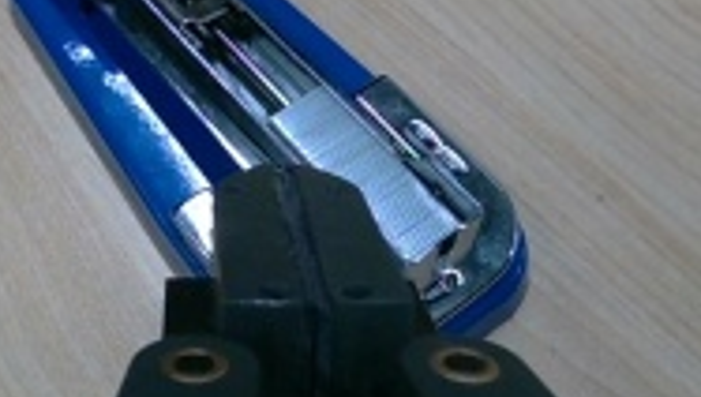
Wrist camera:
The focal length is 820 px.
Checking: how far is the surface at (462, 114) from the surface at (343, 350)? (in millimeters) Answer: 116
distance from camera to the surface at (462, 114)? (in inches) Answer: 7.3
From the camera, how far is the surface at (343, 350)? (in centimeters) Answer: 7.7
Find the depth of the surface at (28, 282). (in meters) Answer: 0.159
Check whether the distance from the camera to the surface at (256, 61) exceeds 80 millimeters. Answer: yes
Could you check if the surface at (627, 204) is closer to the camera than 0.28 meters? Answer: yes
